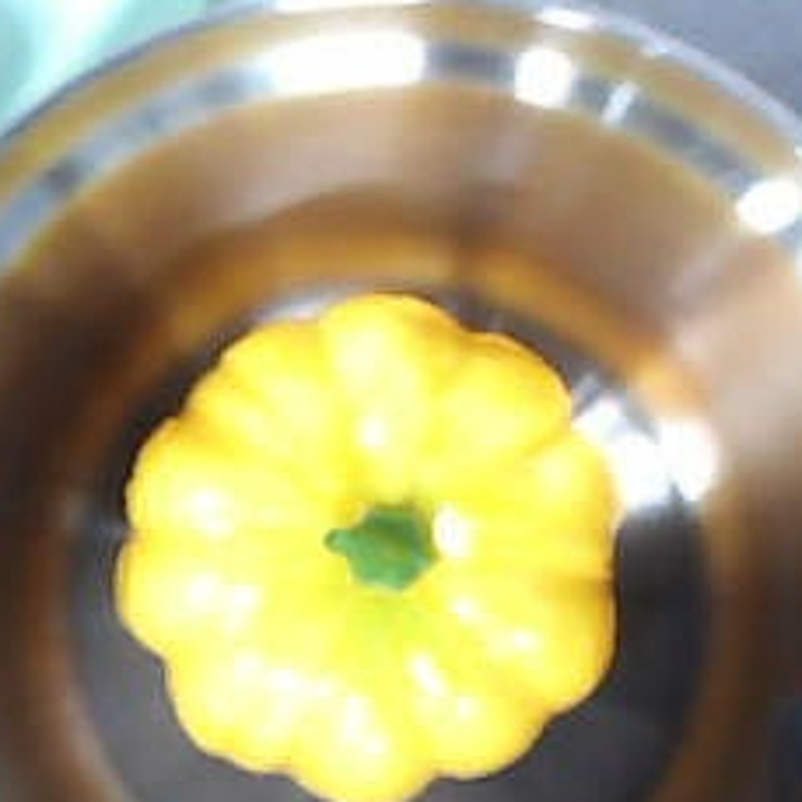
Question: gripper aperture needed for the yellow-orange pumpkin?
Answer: roughly 0.071 m

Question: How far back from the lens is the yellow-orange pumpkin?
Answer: roughly 0.230 m

